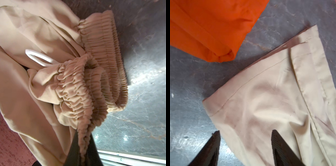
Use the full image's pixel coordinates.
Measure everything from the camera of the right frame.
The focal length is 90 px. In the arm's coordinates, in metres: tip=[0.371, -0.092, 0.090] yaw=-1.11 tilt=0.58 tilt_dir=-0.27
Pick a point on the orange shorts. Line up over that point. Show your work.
Orange shorts: pixel (193, 25)
Where the gripper would land: (226, 111)
Gap right in the image ≈ -0.047 m
Gap up in the image ≈ 0.115 m
Image right, in the arm's axes = (cos(yaw), sin(yaw)) = (cos(-1.11), sin(-1.11)) = (0.445, -0.896)
Image up, in the arm's axes = (-sin(yaw), cos(yaw)) = (0.896, 0.445)
Move = gap right × image right + gap up × image up = -0.047 × (0.445, -0.896) + 0.115 × (0.896, 0.445) = (0.082, 0.093) m
Target = tip + move = (0.371, -0.092) + (0.082, 0.093) = (0.453, 0.001) m
Length of the move = √(0.082² + 0.093²) = 0.124 m
Lined up before moving (within 0.02 m)? 0.124 ≥ 0.02, so no
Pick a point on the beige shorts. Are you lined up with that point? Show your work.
Beige shorts: pixel (272, 100)
Where the gripper would land: (226, 111)
Gap right in the image ≈ 0.087 m
Gap up in the image ≈ 0.013 m
Image right, in the arm's axes = (cos(yaw), sin(yaw)) = (cos(-1.11), sin(-1.11)) = (0.445, -0.896)
Image up, in the arm's axes = (-sin(yaw), cos(yaw)) = (0.896, 0.445)
Move = gap right × image right + gap up × image up = 0.087 × (0.445, -0.896) + 0.013 × (0.896, 0.445) = (0.050, -0.072) m
Target = tip + move = (0.371, -0.092) + (0.050, -0.072) = (0.421, -0.164) m
Length of the move = √(0.050² + (-0.072)²) = 0.088 m
Lined up (within 0.02 m)? 0.088 ≥ 0.02, so no
